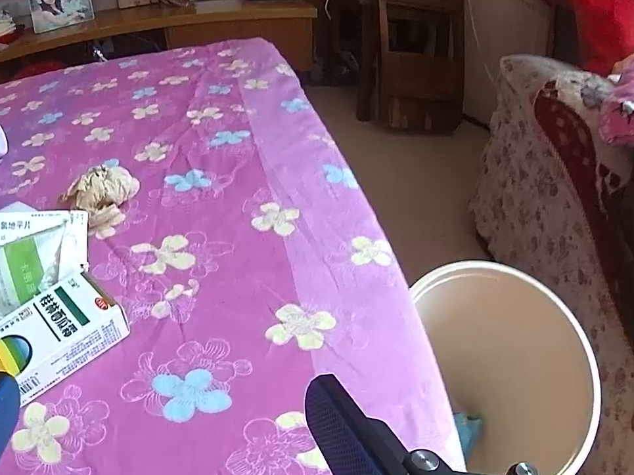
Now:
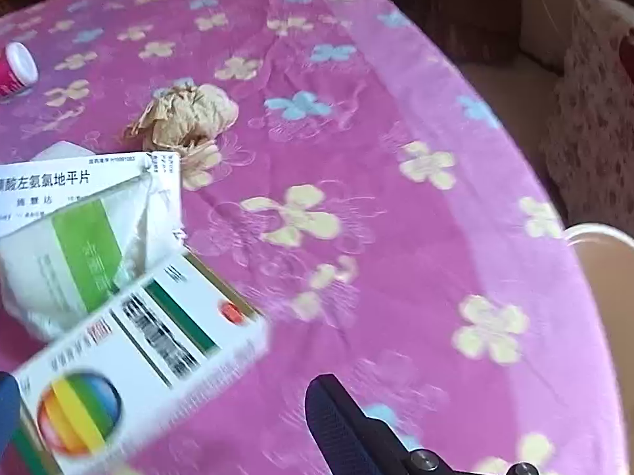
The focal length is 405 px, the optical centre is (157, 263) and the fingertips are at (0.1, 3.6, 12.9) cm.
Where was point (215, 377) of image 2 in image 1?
[89, 342]
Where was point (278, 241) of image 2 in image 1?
[150, 271]
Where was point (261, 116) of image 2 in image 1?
[159, 188]
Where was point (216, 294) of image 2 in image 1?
[95, 294]
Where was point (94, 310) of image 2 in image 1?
[24, 303]
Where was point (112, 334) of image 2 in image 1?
[32, 315]
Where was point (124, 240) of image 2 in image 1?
[46, 263]
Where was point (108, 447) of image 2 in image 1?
[21, 376]
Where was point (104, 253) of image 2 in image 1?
[33, 270]
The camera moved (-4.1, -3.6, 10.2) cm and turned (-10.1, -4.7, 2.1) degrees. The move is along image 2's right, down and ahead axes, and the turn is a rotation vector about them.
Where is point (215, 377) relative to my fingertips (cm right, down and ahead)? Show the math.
Match in image 1: (89, 342)
Lens distortion: small
Corrected for the turn = (89, 342) rotated by (10.1, 4.7, -2.1) degrees = (125, 271)
Parallax in y = 271 - 377 = -106 px
Pixels from centre = 271 - 263 = 8 px
Depth = (focal length * move down - pixels from centre * move ahead) / parallax = (405 * (-3.6) - 8 * 10.2) / (-106) = (-1458 - 81.6) / (-106) = -1539.6 / (-106) = 14.5 cm
Right of the camera = (x - centre x) * depth / focal length = (215 - 157) * 14.5 / 405 = 2.1 cm
Down from the camera = (y - centre y) * depth / focal length = (377 - 263) * 14.5 / 405 = 4.1 cm
From the fingertips = (right, down, depth) - fingertips = (2.1, 4.1, 14.5) - (0.1, 3.6, 12.9) = (2.0, 0.5, 1.6) cm
Between the fingers? maybe
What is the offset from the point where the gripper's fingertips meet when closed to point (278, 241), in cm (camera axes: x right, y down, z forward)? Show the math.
Match in image 1: (150, 271)
Lens distortion: small
Corrected for the turn = (150, 271) rotated by (10.1, 4.7, -2.1) degrees = (182, 199)
Parallax in x = 182 - 278 = -96 px
Pixels from centre = 182 - 157 = 25 px
Depth = (focal length * move right - pixels from centre * move ahead) / parallax = (405 * (-4.1) - 25 * 10.2) / (-96) = (-1660.5 - 255) / (-96) = -1915.5 / (-96) = 20.0 cm
Right of the camera ≈ 6.2 cm
Down from the camera ≈ -1.1 cm
From the fingertips = (right, down, depth) - fingertips = (6.2, -1.1, 20.0) - (0.1, 3.6, 12.9) = (6.1, -4.7, 7.1) cm
Between the fingers? no
